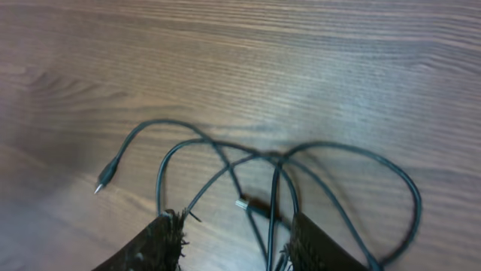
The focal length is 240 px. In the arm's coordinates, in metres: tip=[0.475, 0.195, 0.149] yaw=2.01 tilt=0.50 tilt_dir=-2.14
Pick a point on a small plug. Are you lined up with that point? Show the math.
Small plug: at (107, 173)
Spot straight below the gripper: (282, 167)
Gap right in the picture ≈ -0.215 m
Gap up in the picture ≈ -0.017 m
Picture right, in the arm's axes = (cos(yaw), sin(yaw)) = (cos(2.01), sin(2.01)) = (-0.425, 0.905)
Picture up, in the arm's axes = (-sin(yaw), cos(yaw)) = (-0.905, -0.425)
Move = gap right · picture right + gap up · picture up = -0.215 · (-0.425, 0.905) + (-0.017) · (-0.905, -0.425) = (0.107, -0.187) m
Goal = tip + move = (0.475, 0.195) + (0.107, -0.187) = (0.582, 0.008) m
Distance to move = √(0.107² + (-0.187)²) = 0.215 m
Lined up (within 0.02 m)? 0.215 ≥ 0.02, so no
